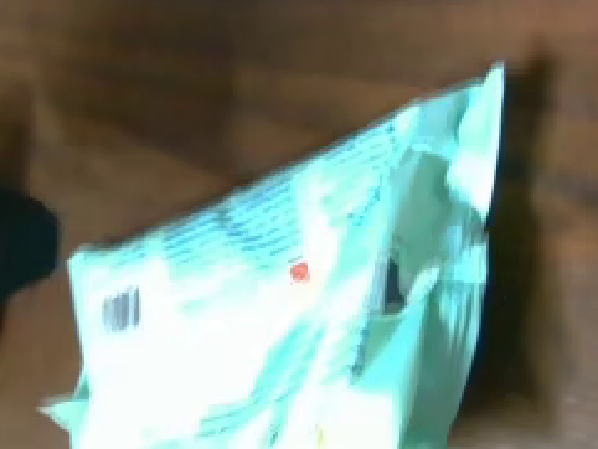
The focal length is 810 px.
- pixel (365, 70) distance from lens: 19.2 centimetres.
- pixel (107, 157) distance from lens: 24.1 centimetres.
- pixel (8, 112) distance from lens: 27.7 centimetres.
